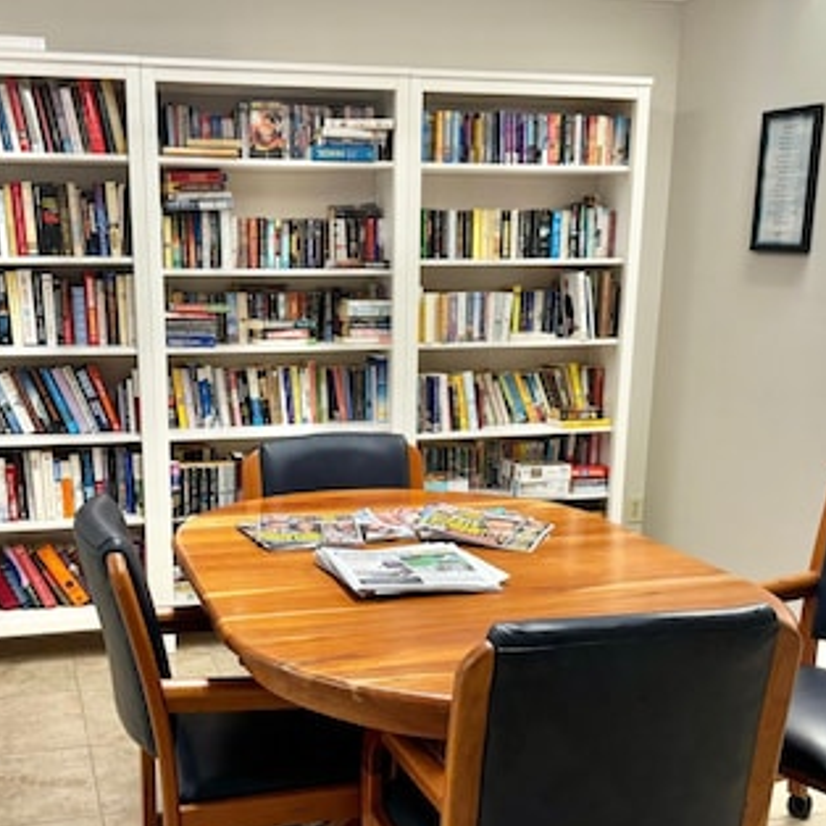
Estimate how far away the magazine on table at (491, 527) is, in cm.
278.9
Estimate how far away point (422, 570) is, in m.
2.385
